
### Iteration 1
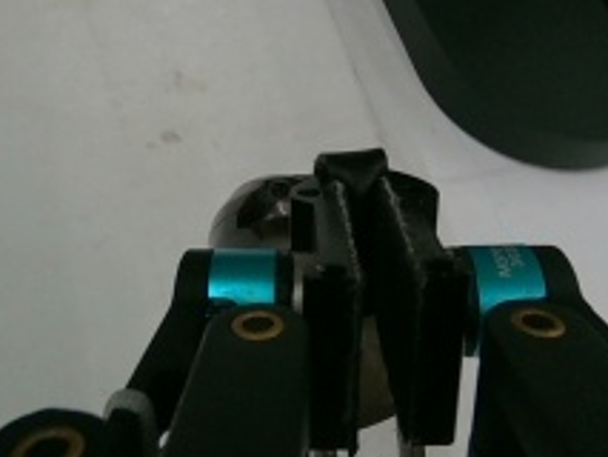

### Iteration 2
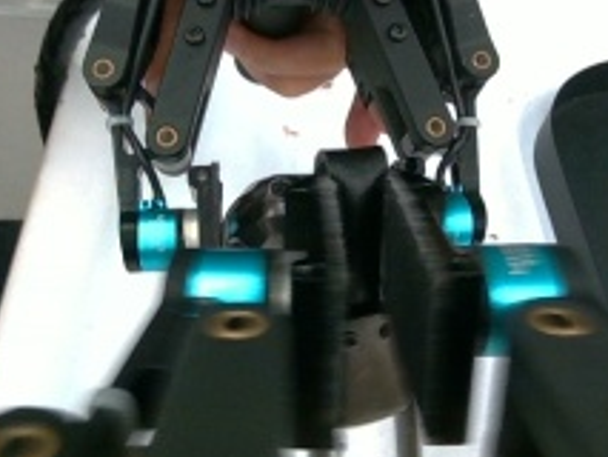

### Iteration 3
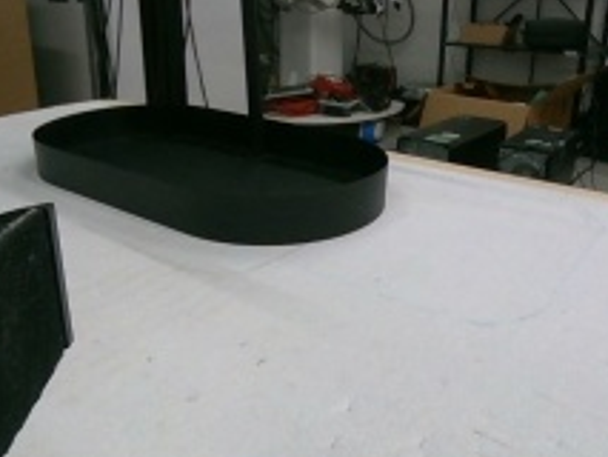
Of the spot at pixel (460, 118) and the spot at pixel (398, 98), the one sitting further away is the spot at pixel (398, 98).
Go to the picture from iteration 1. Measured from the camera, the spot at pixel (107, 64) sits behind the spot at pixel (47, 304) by 5cm.
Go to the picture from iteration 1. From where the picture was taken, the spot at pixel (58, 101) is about 28cm away.
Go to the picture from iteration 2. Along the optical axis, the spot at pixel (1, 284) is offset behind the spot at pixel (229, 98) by 9cm.
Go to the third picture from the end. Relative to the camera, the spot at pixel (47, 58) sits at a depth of 29cm.
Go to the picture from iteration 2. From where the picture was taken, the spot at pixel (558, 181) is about 35cm away.
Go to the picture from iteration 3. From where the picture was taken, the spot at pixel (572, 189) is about 44cm away.
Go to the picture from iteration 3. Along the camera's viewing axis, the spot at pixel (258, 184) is 45cm out.
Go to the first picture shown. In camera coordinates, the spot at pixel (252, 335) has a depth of 7cm.
